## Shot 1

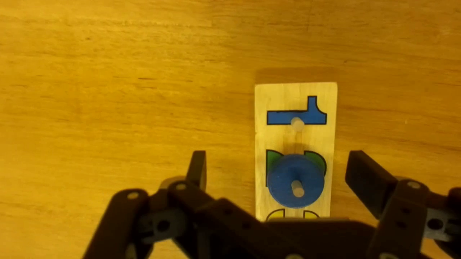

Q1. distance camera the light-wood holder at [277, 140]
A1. 18.6 cm.

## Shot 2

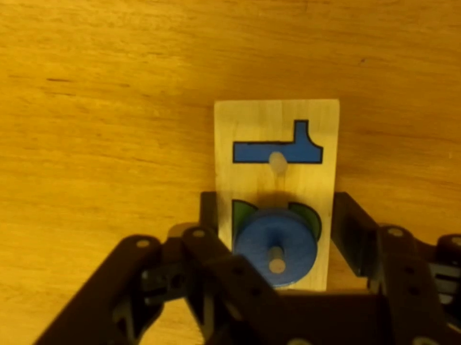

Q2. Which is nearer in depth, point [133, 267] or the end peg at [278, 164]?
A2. Point [133, 267].

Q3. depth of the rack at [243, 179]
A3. 15.2 cm.

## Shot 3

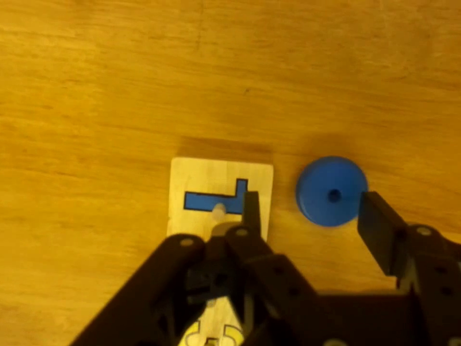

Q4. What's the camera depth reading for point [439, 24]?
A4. 17.5 cm.

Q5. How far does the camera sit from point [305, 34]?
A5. 18.0 cm.

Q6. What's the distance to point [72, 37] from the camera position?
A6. 18.9 cm.

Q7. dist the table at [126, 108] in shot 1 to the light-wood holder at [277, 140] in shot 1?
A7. 11.4 cm.

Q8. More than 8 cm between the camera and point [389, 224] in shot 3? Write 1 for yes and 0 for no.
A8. 1

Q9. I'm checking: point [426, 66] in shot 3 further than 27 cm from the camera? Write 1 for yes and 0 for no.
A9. 0

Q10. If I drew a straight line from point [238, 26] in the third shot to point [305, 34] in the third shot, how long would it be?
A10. 3.5 cm.

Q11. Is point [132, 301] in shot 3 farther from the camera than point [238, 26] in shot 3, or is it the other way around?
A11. Point [238, 26] in shot 3.

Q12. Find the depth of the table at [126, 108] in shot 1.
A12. 19.8 cm.

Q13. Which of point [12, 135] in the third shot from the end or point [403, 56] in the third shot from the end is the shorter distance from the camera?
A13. Point [403, 56] in the third shot from the end.

